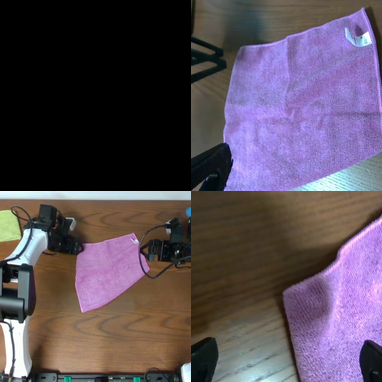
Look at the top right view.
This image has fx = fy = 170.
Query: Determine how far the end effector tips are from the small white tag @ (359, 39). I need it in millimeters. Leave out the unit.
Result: 181
